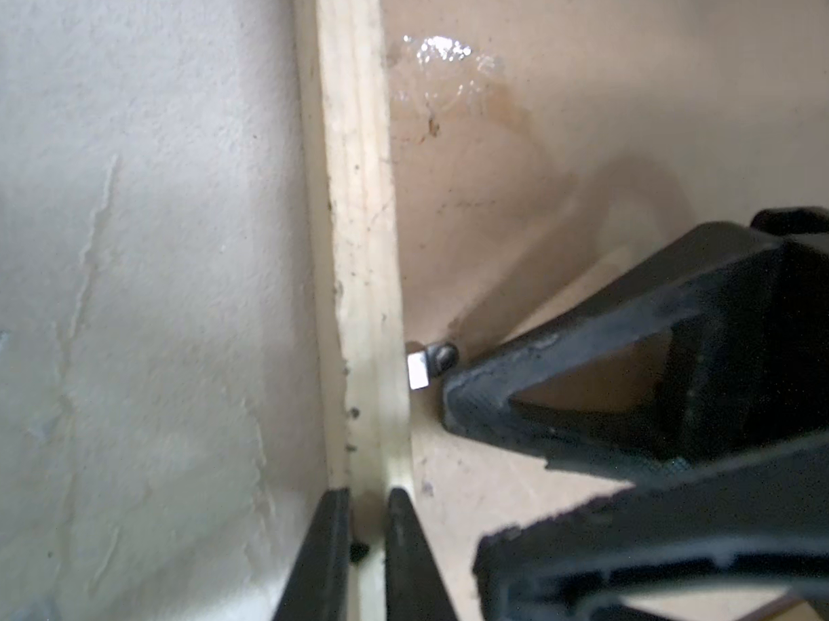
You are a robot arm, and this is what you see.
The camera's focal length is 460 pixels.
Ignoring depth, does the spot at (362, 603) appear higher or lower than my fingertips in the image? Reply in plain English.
The spot at (362, 603) is lower in the image.

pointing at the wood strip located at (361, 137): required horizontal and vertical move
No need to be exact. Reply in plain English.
Aligning the claw with the wood strip located at (361, 137) in the end effector's frame takes 0 mm to the left and 66 mm up.

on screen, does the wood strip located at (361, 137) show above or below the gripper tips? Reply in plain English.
The wood strip located at (361, 137) appears above the gripper tips in the picture.

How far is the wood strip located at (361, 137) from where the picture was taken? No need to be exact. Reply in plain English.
The depth of the wood strip located at (361, 137) is 92 mm.

